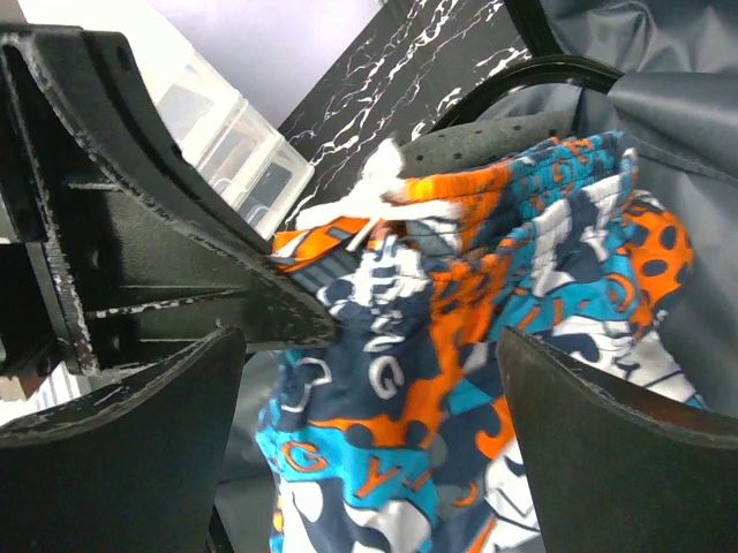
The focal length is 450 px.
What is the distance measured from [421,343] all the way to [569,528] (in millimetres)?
81

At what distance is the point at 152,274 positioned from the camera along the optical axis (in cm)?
13.9

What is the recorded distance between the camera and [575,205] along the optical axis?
0.182m

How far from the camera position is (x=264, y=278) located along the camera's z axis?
0.469ft

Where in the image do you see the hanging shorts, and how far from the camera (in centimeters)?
[427, 393], 17.9 centimeters

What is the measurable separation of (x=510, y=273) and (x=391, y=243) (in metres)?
0.058

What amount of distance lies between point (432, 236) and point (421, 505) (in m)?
0.118

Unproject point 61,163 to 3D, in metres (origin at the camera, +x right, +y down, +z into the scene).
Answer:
(-0.080, -0.031, 0.115)

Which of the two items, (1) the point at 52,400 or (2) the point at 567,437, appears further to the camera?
(1) the point at 52,400

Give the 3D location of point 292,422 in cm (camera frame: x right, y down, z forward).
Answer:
(-3.1, 5.4, 17.2)

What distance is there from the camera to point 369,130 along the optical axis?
0.547 meters

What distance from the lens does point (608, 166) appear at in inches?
7.95

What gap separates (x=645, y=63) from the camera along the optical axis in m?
0.320

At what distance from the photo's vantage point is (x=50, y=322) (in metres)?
0.133

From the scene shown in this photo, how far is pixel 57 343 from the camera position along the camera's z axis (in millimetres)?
134

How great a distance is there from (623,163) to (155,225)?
194 millimetres

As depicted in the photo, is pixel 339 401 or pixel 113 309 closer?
pixel 113 309

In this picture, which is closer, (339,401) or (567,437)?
(567,437)
